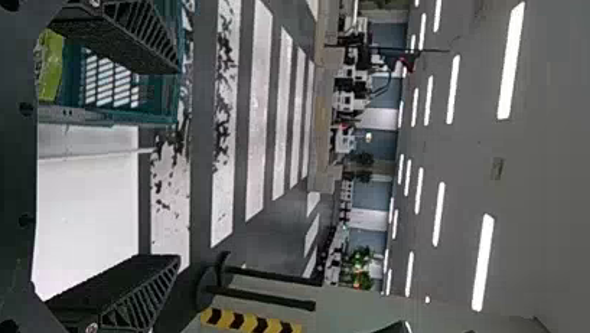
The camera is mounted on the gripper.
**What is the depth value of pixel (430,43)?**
828.3 centimeters.

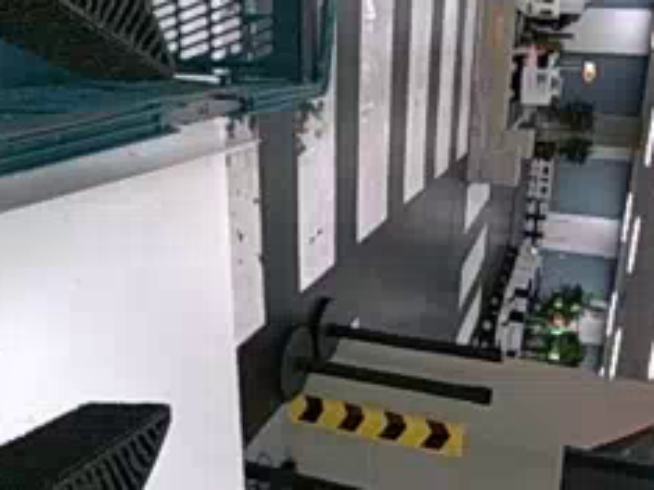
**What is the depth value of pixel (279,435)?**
270.6 centimeters.

